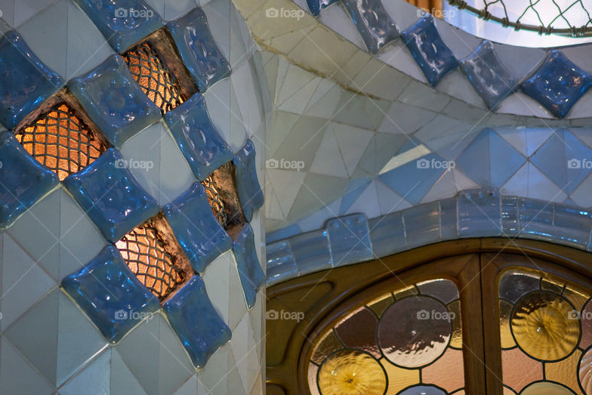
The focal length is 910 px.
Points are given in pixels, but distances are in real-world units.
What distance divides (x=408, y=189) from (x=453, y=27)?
0.64 meters

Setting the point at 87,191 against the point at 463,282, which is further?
the point at 463,282

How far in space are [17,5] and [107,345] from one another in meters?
0.81

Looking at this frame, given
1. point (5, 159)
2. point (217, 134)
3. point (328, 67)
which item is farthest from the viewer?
point (328, 67)

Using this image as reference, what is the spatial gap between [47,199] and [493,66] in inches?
81.1

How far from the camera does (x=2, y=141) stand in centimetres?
199

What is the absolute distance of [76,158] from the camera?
208 centimetres

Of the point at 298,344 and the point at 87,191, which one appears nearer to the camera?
the point at 87,191

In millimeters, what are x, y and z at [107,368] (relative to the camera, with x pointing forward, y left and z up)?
(2010, 417, -380)

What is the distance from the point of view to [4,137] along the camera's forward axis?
1.99m

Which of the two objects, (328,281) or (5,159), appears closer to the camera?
(5,159)

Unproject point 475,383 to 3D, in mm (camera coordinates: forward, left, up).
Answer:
(3482, -680, -704)

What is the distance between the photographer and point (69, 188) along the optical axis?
202 centimetres

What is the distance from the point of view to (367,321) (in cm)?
353

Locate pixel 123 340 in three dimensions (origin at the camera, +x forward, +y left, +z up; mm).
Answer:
(2037, 387, -320)

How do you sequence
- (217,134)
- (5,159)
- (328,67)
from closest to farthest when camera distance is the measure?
1. (5,159)
2. (217,134)
3. (328,67)

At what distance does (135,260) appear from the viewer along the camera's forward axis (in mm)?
2138

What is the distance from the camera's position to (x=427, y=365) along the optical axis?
351cm

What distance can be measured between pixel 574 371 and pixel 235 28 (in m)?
1.94

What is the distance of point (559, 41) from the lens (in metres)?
4.14

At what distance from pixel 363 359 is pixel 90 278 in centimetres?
172

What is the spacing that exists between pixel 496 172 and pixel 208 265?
1640 mm

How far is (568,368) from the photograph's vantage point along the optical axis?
3.54m
